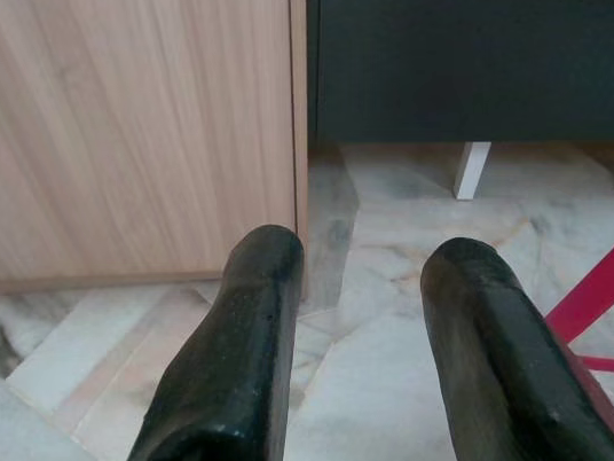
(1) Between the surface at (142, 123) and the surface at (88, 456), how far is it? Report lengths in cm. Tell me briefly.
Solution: The surface at (142, 123) lies at a distance from the surface at (88, 456) of about 46.1 centimetres.
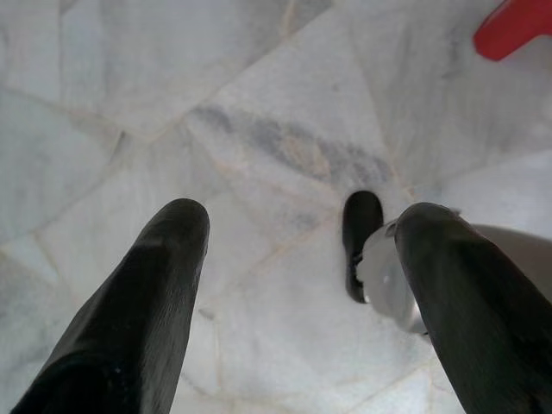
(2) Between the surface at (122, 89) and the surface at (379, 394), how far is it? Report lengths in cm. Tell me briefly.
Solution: The surface at (122, 89) lies at a distance from the surface at (379, 394) of about 74.8 centimetres.
